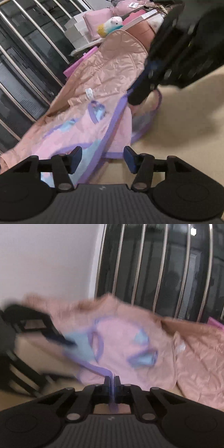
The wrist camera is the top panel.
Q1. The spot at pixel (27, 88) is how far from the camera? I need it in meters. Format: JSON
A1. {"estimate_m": 0.630}

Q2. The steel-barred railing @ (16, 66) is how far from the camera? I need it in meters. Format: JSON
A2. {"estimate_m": 0.520}

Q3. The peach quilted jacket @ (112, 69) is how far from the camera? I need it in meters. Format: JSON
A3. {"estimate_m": 0.462}

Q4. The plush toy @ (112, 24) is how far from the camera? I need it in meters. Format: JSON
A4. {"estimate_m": 0.416}

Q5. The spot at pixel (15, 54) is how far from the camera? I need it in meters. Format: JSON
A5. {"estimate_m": 0.583}

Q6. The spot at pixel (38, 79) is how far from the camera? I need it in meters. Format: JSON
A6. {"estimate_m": 0.693}

